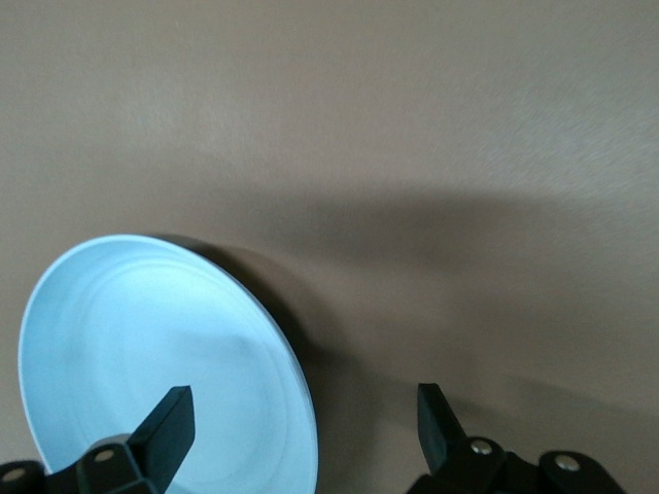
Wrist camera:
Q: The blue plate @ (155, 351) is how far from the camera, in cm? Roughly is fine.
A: Approximately 24 cm.
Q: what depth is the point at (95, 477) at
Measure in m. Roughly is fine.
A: It's roughly 0.10 m from the lens.
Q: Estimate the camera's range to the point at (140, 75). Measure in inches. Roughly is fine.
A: The depth is 9 in.
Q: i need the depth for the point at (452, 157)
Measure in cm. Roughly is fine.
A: 17 cm or so.
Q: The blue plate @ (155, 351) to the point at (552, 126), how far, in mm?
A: That's roughly 236 mm.
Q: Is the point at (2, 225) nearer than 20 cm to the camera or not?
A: no
